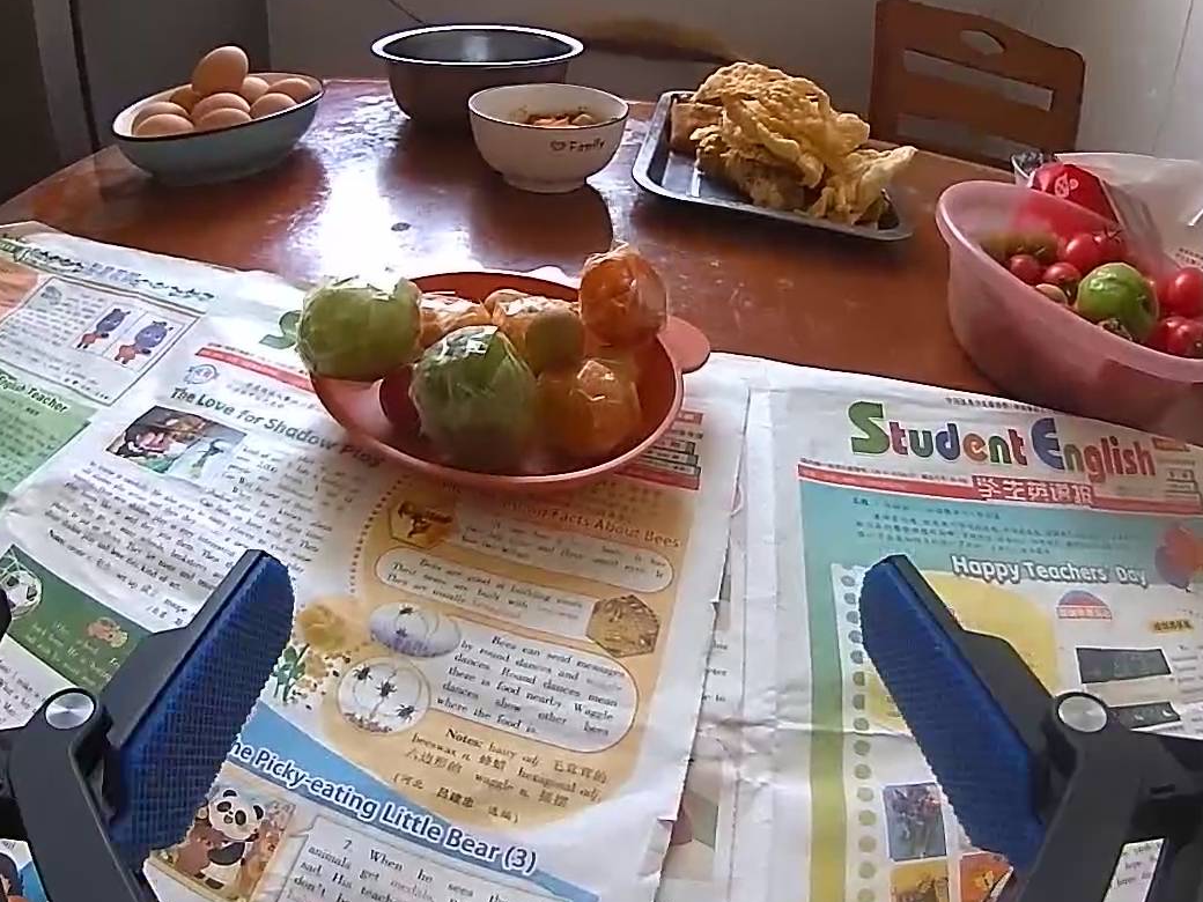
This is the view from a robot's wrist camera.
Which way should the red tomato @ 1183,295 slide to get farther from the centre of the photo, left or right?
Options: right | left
right
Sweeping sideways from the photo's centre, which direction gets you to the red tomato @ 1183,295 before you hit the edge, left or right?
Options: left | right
right
